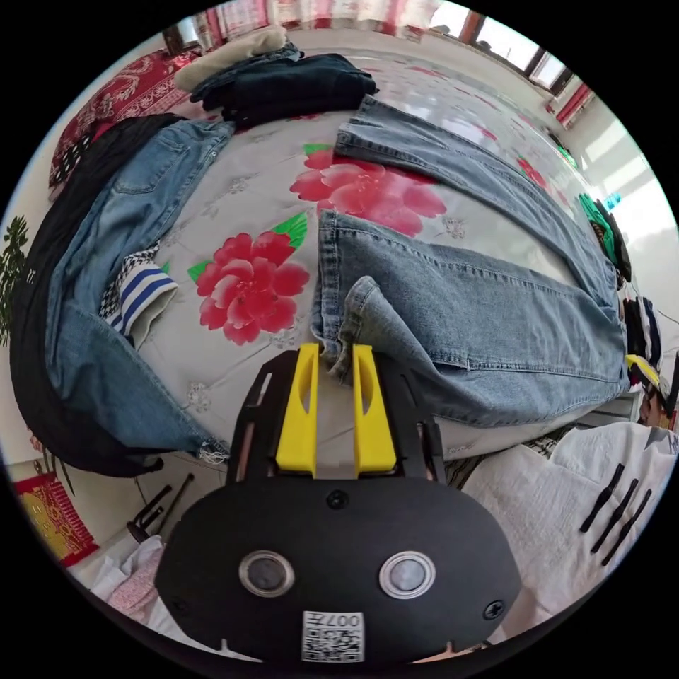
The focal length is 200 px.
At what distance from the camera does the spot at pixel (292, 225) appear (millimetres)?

approx. 194 mm

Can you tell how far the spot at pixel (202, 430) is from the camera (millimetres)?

approx. 168 mm

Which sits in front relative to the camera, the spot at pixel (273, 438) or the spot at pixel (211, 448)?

the spot at pixel (273, 438)

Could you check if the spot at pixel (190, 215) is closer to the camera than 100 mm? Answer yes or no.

no

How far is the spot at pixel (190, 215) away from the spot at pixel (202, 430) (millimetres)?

approx. 283 mm

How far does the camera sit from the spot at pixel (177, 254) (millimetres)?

approx. 191 mm

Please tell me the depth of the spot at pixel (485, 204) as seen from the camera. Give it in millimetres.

approx. 208 mm

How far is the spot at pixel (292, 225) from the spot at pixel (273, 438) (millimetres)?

approx. 212 mm

